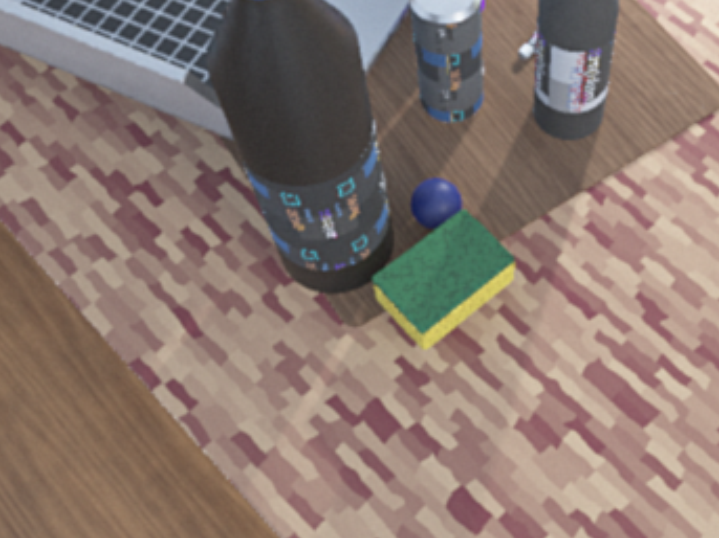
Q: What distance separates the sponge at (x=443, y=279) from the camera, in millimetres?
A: 745 mm
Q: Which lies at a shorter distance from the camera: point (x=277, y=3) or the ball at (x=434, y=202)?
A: point (x=277, y=3)
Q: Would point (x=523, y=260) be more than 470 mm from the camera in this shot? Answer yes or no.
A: yes
